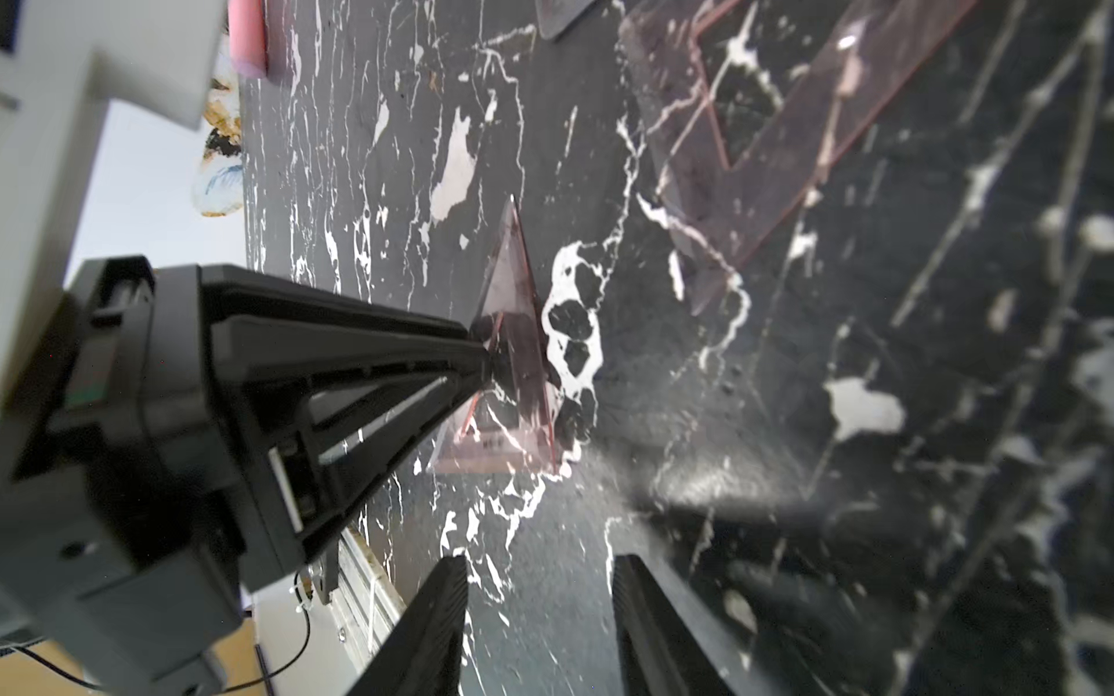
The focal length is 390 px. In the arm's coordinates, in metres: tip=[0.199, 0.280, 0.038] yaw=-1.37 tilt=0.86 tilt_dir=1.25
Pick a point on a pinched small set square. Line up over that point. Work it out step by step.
Pinched small set square: at (518, 373)
Where the gripper would land: (610, 532)
Offset right in the picture ~ -0.040 m
Offset up in the picture ~ 0.041 m
Picture right, in the arm's axes = (cos(yaw), sin(yaw)) = (cos(-1.37), sin(-1.37)) = (0.199, -0.980)
Picture up, in the arm's axes = (-sin(yaw), cos(yaw)) = (0.980, 0.199)
Move = offset right * picture right + offset up * picture up = -0.040 * (0.199, -0.980) + 0.041 * (0.980, 0.199) = (0.032, 0.047) m
Target = tip + move = (0.199, 0.280) + (0.032, 0.047) = (0.231, 0.327) m
Distance to move = sqrt(0.032**2 + 0.047**2) = 0.057 m
Lined up to begin with (within 0.02 m)? 0.057 >= 0.02, so no
